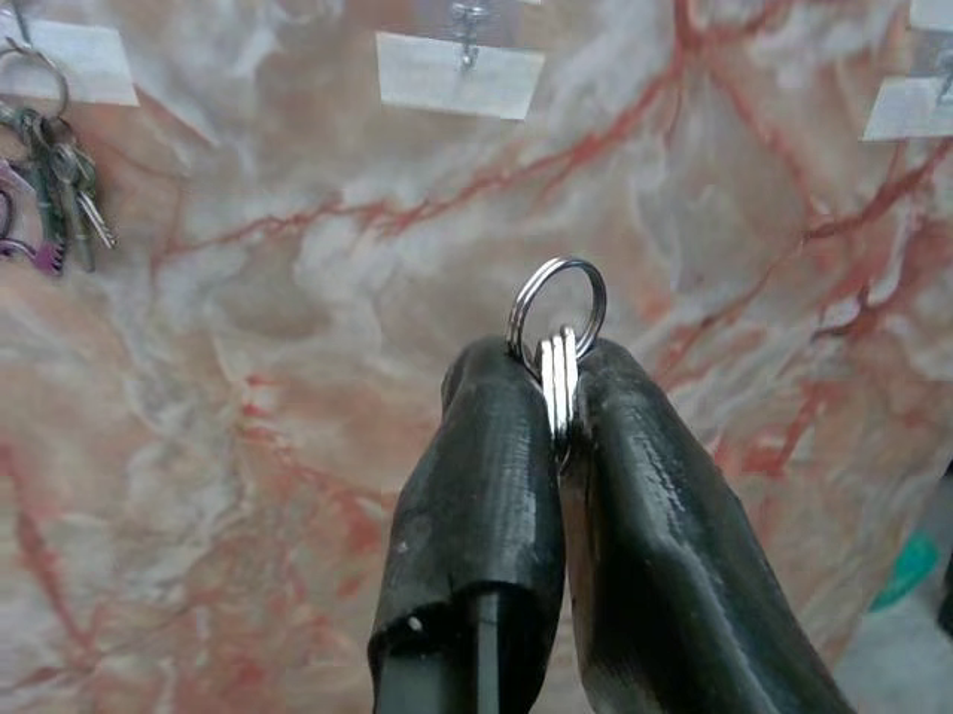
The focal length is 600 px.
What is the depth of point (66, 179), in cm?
30.2
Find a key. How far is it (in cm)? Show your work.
Position in the image: (64, 164)
Edges: (58, 143), (90, 271)
Size in the image = √((90 - 58)² + (271 - 143)²) = 132 px
Real size ≈ 6.7 cm
Depth = focal length × real size / size in the image = 600 × 6.7 / 132 = 30.5 cm
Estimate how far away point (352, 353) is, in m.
0.377
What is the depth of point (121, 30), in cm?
28.3
